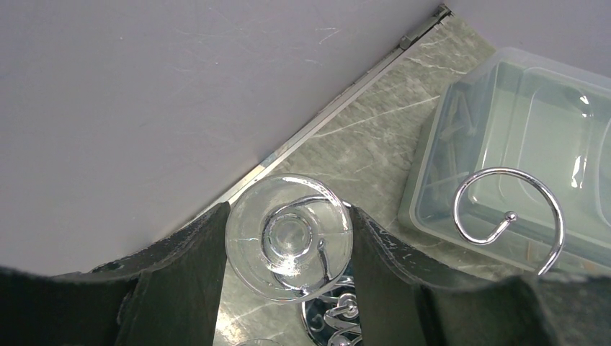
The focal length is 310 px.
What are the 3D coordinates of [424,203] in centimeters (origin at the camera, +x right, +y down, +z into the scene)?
(14.5, 3.4, 37.4)

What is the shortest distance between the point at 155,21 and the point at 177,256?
0.156m

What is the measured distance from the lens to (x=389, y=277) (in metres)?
0.074

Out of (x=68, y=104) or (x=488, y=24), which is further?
(x=488, y=24)

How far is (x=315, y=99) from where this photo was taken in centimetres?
48.8

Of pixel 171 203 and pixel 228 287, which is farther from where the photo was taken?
pixel 228 287

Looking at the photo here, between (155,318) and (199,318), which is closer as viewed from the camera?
(155,318)

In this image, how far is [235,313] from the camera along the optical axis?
1.497 feet

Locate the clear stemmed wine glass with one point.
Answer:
(290,238)

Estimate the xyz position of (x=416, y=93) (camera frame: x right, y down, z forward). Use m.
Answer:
(0.195, -0.143, 0.542)

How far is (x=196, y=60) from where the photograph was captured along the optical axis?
0.751ft

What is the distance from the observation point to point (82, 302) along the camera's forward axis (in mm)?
48

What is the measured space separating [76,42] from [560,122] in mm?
400

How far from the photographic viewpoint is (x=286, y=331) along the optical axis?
0.453 metres

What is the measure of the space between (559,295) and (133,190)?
1.124 ft

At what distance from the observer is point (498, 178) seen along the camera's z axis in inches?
11.41

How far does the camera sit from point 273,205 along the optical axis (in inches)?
5.35

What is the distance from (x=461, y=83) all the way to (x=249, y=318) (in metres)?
0.438
